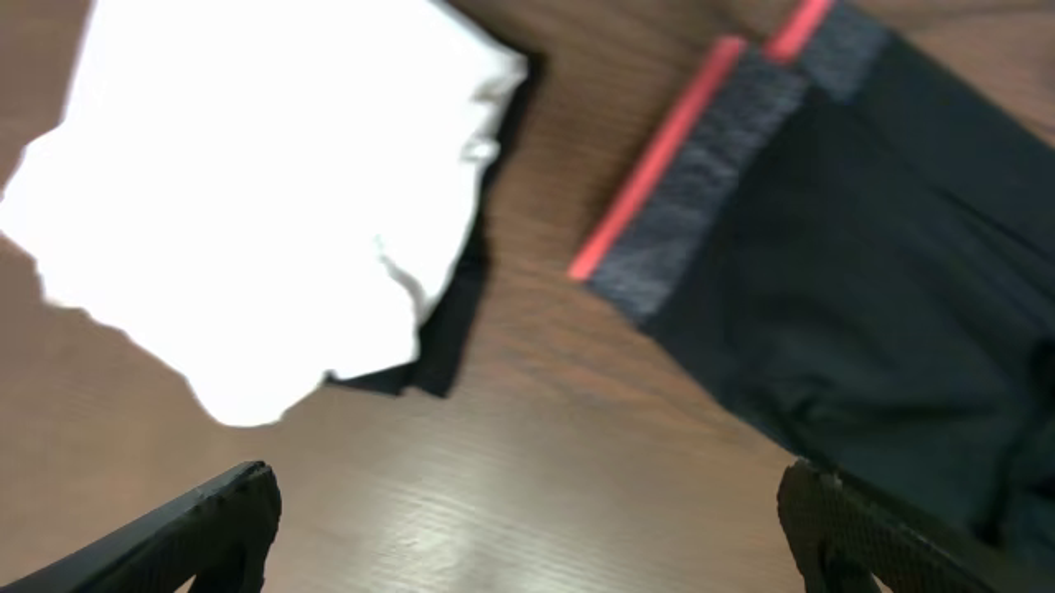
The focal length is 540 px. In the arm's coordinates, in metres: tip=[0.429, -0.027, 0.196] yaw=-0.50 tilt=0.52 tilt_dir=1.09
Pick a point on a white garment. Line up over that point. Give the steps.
White garment: at (239, 203)
Spot straight below the gripper: (533, 381)
Error right in the image ≈ -0.125 m
Error up in the image ≈ 0.080 m
Image right, in the arm's axes = (cos(yaw), sin(yaw)) = (cos(-0.50), sin(-0.50)) = (0.878, -0.479)
Image up, in the arm's axes = (-sin(yaw), cos(yaw)) = (0.479, 0.878)
Move = error right × image right + error up × image up = -0.125 × (0.878, -0.479) + 0.080 × (0.479, 0.878) = (-0.071, 0.130) m
Target = tip + move = (0.429, -0.027) + (-0.071, 0.130) = (0.358, 0.103) m
Length of the move = √((-0.071)² + 0.130²) = 0.148 m
Lined up to begin with (within 0.02 m)? 0.148 ≥ 0.02, so no
